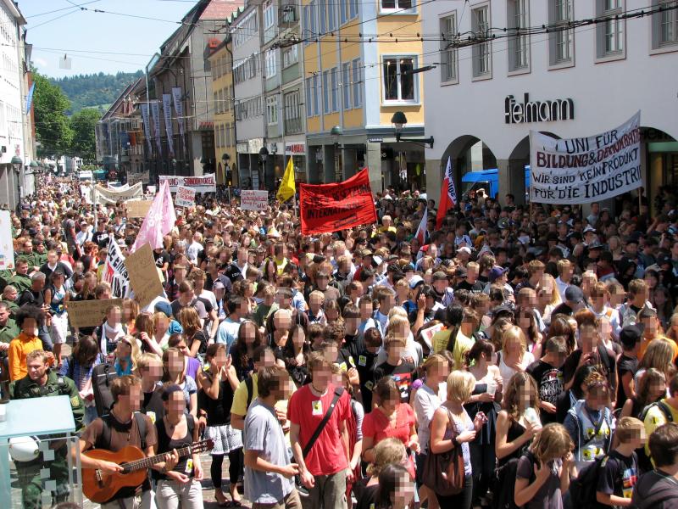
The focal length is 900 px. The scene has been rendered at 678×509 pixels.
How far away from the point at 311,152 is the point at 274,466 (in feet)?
121

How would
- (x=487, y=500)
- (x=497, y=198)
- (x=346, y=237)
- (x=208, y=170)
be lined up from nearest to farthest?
(x=487, y=500), (x=346, y=237), (x=497, y=198), (x=208, y=170)

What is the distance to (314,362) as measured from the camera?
6.56 metres

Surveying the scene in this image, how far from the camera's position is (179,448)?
6602mm

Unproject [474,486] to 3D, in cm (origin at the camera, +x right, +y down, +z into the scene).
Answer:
(111, 191, 741)

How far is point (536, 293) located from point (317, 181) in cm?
3274

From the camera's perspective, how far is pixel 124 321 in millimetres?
9766

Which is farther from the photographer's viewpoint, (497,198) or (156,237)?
(497,198)

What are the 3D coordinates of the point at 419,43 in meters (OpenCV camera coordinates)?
(2.92, -7.59, 32.47)

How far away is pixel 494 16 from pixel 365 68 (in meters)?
10.1

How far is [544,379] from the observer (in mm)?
7363

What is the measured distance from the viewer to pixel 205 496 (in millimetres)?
8578

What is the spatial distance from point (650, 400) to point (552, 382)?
926mm

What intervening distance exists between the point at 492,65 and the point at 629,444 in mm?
18851

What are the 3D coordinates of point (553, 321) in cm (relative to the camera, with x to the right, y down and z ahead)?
(193, 61, 810)

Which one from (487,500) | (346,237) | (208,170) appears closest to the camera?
(487,500)

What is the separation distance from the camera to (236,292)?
10.9 metres

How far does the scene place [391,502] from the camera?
5.00 metres

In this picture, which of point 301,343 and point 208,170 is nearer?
point 301,343

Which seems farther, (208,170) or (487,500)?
(208,170)

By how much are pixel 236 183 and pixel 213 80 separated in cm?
1178

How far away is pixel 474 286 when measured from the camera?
11430 millimetres

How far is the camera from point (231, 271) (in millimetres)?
14031
